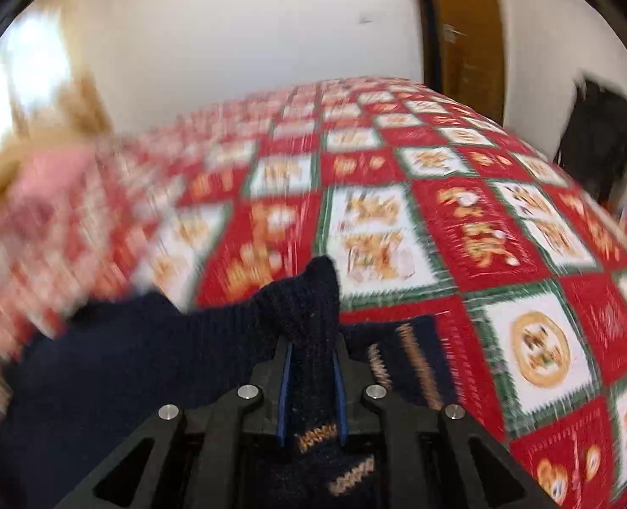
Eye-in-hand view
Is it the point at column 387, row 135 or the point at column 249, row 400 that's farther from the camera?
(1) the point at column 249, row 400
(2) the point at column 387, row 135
(2)
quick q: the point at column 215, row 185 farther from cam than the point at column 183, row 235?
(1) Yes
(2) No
(1)
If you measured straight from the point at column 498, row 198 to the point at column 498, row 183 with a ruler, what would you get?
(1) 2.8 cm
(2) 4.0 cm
(2)
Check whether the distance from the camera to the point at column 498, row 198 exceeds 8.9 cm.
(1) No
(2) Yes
(2)
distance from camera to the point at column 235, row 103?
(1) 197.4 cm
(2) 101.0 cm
(2)
